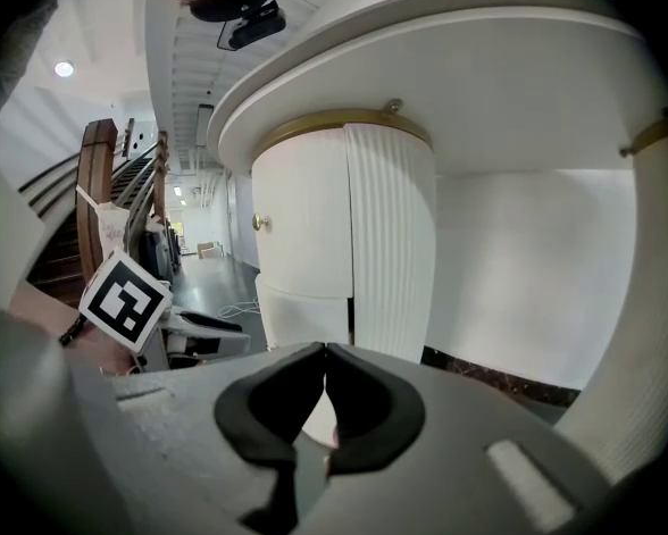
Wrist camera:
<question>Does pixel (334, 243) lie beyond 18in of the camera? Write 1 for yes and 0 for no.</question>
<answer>0</answer>
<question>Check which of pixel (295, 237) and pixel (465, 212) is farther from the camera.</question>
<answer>pixel (465, 212)</answer>
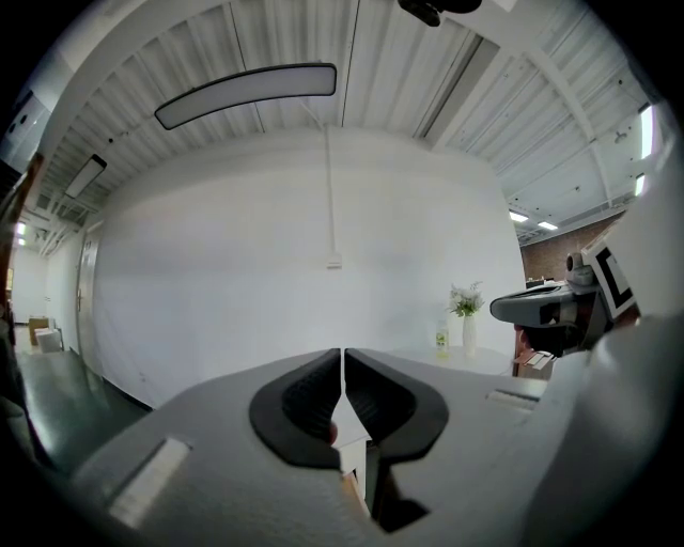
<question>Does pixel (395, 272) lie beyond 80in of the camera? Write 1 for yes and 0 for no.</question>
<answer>0</answer>
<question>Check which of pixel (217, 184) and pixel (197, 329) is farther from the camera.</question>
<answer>pixel (217, 184)</answer>
